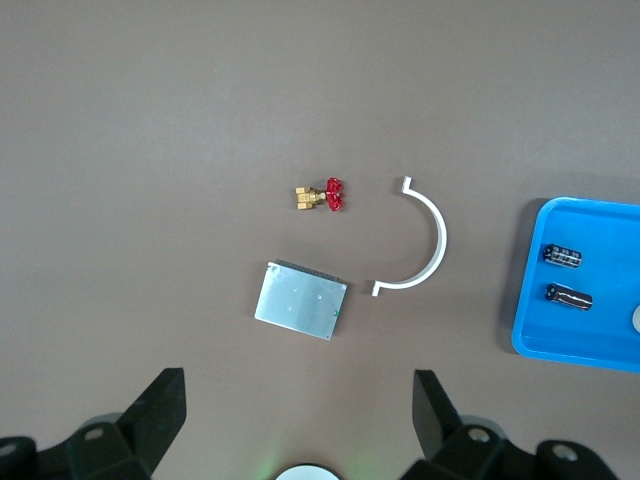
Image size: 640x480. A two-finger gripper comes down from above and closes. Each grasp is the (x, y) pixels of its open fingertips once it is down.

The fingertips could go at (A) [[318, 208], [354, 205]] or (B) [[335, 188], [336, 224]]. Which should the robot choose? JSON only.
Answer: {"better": "A", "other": "finger_hits_object"}

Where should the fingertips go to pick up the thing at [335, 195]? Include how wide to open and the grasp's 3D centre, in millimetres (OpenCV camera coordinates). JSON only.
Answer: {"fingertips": [[321, 196], [347, 193]], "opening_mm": 41, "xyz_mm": [17, -79, 620]}

